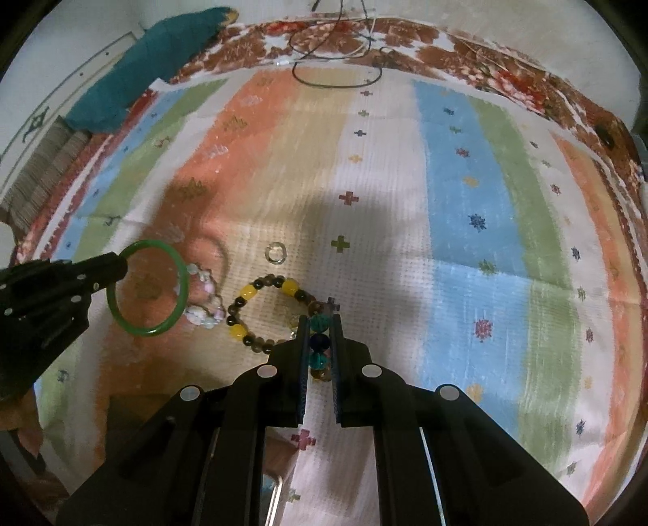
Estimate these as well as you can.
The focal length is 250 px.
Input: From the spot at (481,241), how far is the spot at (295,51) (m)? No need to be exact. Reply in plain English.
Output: The distance is about 0.58 m.
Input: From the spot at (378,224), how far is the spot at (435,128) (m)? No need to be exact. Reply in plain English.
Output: The distance is about 0.20 m.
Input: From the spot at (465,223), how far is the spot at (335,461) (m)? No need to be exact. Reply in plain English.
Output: The distance is about 0.25 m.
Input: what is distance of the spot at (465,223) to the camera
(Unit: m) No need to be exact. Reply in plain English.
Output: Close to 0.23 m.
